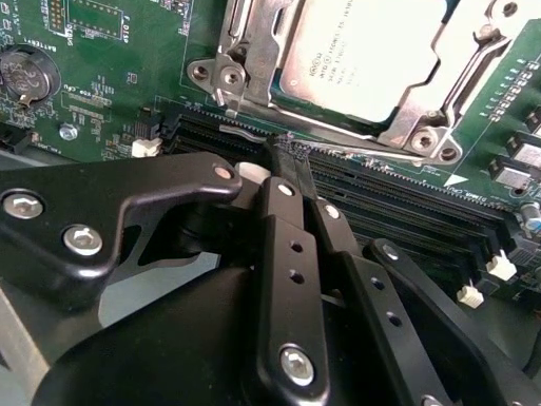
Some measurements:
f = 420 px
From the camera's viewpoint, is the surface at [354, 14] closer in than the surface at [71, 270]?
no

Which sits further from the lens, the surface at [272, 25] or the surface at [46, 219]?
the surface at [272, 25]

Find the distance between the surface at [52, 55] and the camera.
15.3 centimeters

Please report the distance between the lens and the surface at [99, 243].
7.1 centimeters

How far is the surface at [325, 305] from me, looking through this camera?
9.3 centimeters

